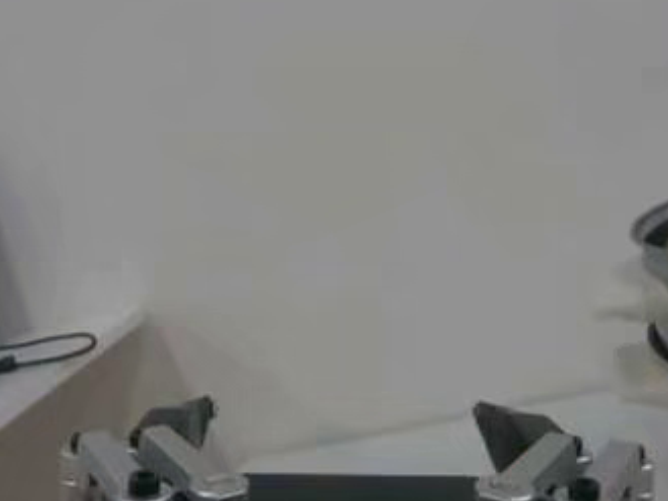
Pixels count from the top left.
What's the camera's distance to the point at (626, 428)? Report lengths in centimeters.
Relative to the camera, the point at (626, 428) sits at a depth of 62.7 centimetres.

What distance separates the point at (571, 67) from the camera? Report lengths in centimeters.
The camera is separated from the point at (571, 67) by 68.3 centimetres.

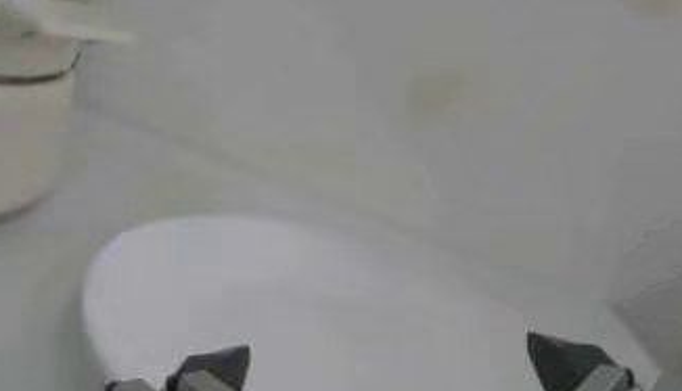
What's the camera's distance to the white plate seen at (293, 300)? Report lengths in centimeters.
Relative to the camera, the white plate seen at (293, 300) sits at a depth of 44.2 centimetres.

What distance separates the point at (637, 74) from the camera? Report lengths in centimeters.
The camera is separated from the point at (637, 74) by 67.2 centimetres.

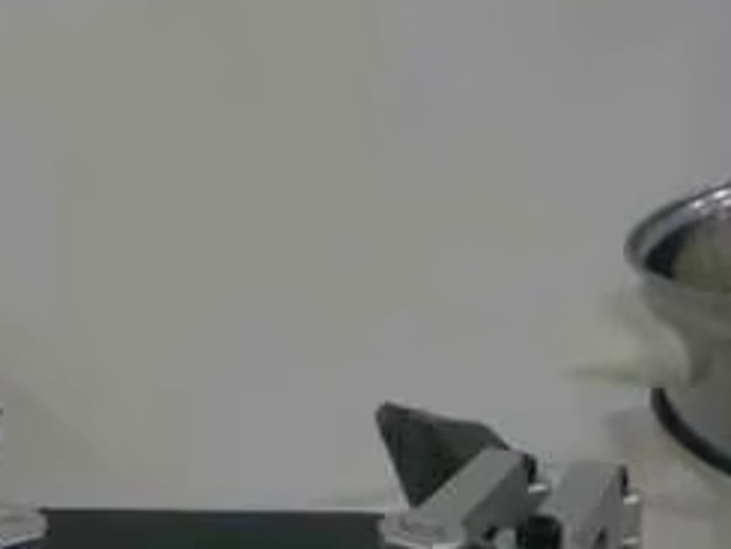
What's the camera's distance to the point at (299, 356)? Report lengths in centimeters.
Relative to the camera, the point at (299, 356) sits at a depth of 76.0 centimetres.

What distance separates the point at (58, 40) from the camera? Report lengths in centimeters.
The camera is separated from the point at (58, 40) by 71.0 centimetres.

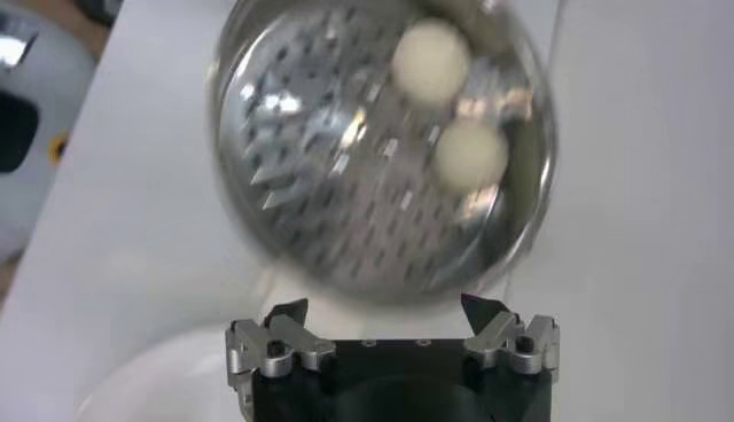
What's the camera's distance to the steamer seen at (322, 195)? Report lengths in centimeters.
Relative to the camera, the steamer seen at (322, 195) sits at a depth of 34.3 centimetres.

What distance separates the point at (123, 248) from the camera? Report lengths in centimeters.
The camera is separated from the point at (123, 248) by 41.6 centimetres.

